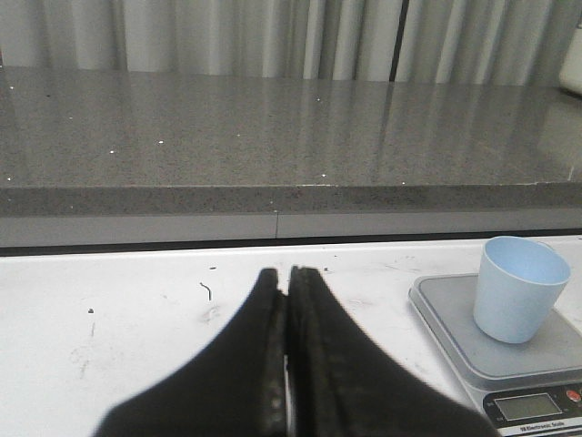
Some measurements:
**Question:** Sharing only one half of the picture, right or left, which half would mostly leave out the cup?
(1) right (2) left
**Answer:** 2

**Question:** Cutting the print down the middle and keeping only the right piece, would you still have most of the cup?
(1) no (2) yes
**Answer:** 2

